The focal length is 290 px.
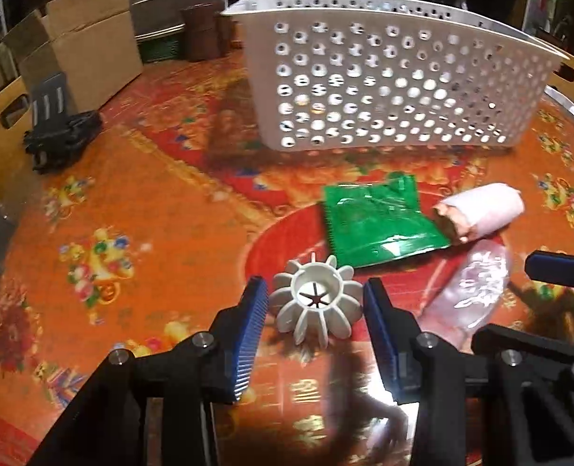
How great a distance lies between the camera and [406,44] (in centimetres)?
14.6

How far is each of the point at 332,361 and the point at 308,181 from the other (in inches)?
5.38

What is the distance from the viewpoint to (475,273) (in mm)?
131

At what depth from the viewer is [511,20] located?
1143 millimetres

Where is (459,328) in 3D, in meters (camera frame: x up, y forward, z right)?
(-0.050, 0.122, 0.085)

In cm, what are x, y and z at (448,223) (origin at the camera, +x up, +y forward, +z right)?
(0.5, 15.6, 9.7)

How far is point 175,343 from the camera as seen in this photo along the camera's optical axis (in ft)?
0.477

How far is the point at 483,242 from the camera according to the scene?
14.0cm

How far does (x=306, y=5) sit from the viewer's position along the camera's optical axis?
27.5 cm

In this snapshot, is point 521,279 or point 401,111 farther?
point 401,111

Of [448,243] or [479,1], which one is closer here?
[448,243]

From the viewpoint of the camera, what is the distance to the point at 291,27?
0.142m

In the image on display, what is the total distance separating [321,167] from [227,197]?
0.259 feet

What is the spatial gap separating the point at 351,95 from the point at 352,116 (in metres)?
0.019

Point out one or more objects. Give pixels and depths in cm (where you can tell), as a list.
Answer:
- green foil packet [377, 221]: 17.1 cm
- clear plastic bag [475, 289]
- white perforated basket [393, 71]: 16.4 cm
- pink rolled towel [486, 213]: 15.1 cm

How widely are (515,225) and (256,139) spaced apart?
0.792 ft

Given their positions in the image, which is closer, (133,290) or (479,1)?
(133,290)

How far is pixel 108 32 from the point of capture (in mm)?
325
